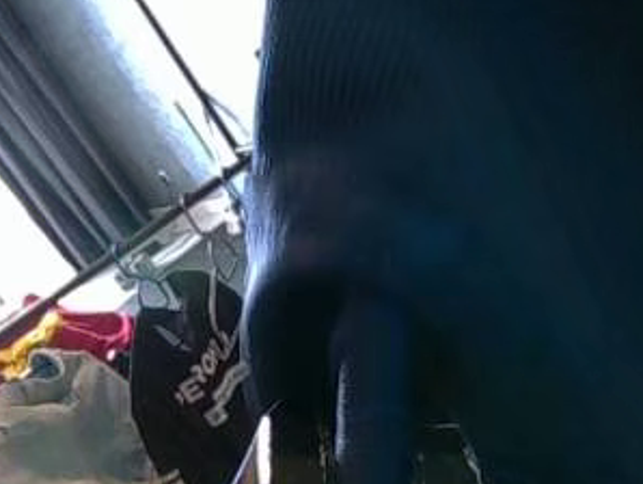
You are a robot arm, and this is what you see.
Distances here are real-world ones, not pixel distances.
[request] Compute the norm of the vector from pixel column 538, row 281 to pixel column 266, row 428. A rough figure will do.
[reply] 4 centimeters
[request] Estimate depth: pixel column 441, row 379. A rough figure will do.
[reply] 9 centimeters
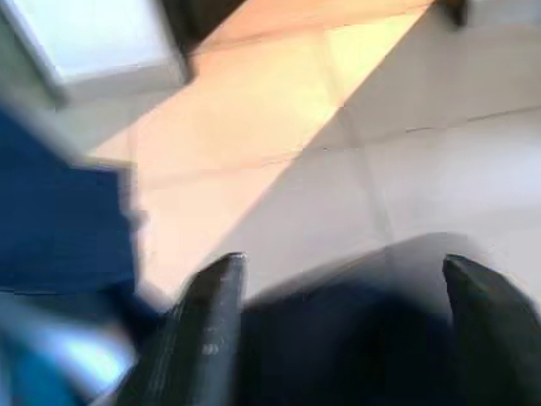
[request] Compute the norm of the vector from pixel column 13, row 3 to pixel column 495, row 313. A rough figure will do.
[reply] 124 centimeters
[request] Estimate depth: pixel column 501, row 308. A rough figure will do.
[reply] 8 centimeters
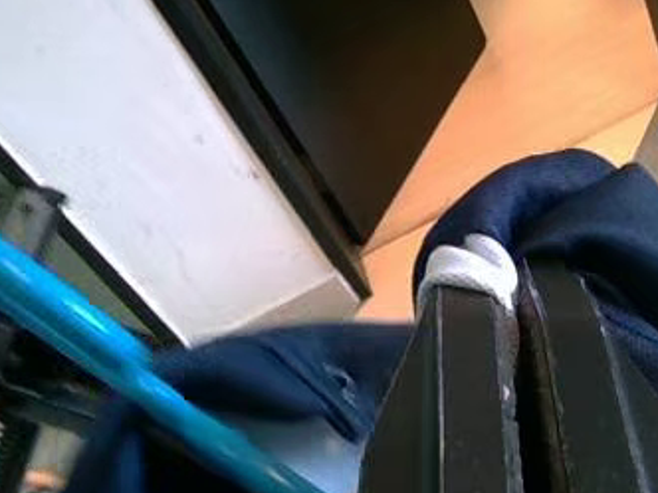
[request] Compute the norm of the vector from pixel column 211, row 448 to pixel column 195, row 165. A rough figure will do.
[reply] 114 centimeters
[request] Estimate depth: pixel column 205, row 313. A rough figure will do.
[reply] 142 centimeters
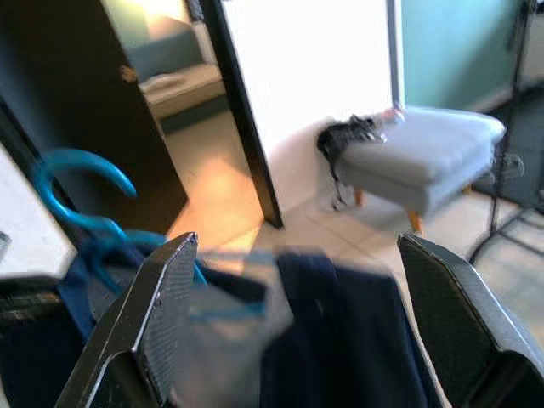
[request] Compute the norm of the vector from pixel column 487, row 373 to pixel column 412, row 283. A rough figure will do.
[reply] 3 centimeters
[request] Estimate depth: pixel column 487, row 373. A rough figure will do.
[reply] 7 centimeters
